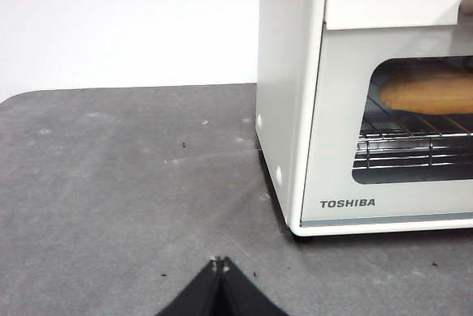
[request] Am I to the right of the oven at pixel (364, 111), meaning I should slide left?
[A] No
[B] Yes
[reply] [A]
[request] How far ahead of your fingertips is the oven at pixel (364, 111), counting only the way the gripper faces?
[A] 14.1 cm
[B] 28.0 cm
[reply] [A]
